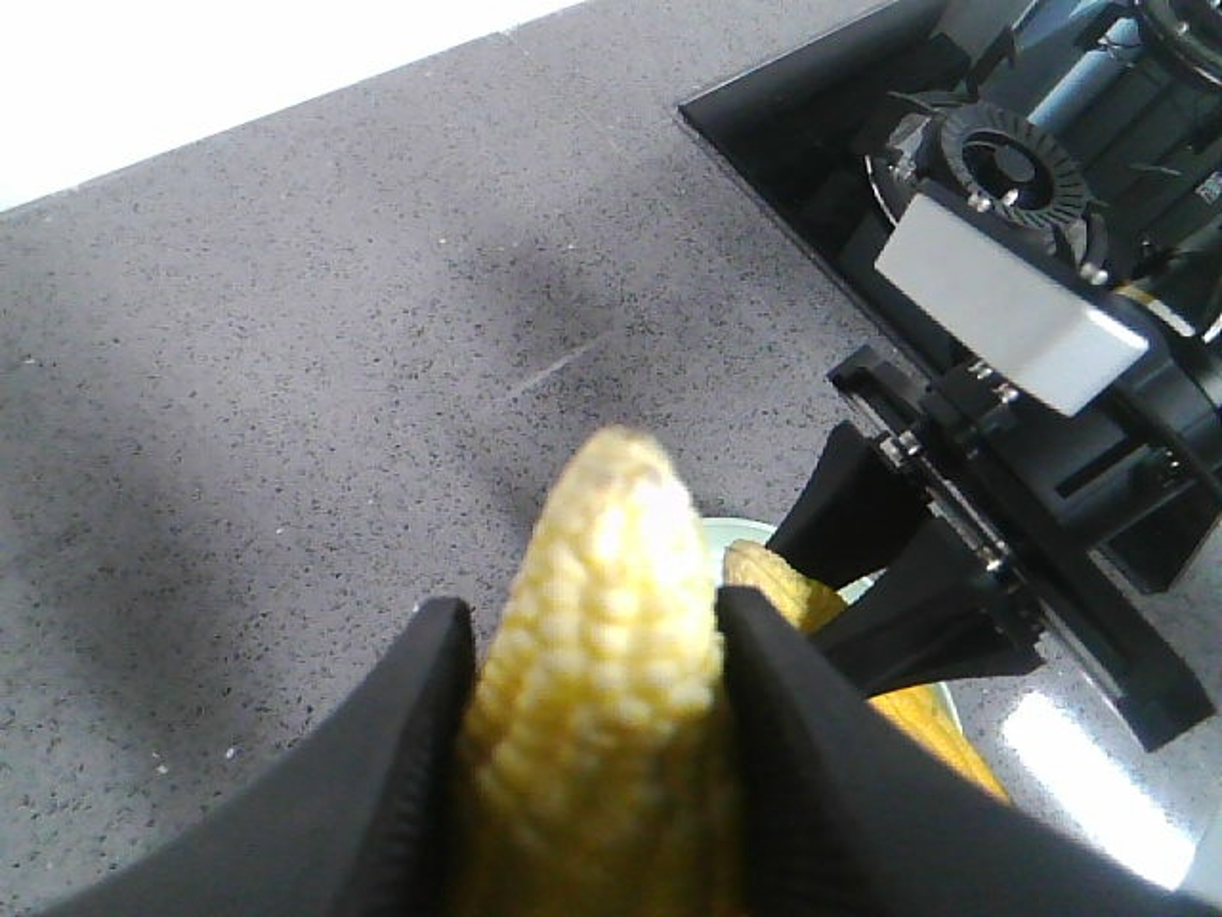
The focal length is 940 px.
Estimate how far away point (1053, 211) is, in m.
0.611
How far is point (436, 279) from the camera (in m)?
0.498
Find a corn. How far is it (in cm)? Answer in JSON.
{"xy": [596, 791], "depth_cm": 8.3}
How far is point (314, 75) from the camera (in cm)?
52.2
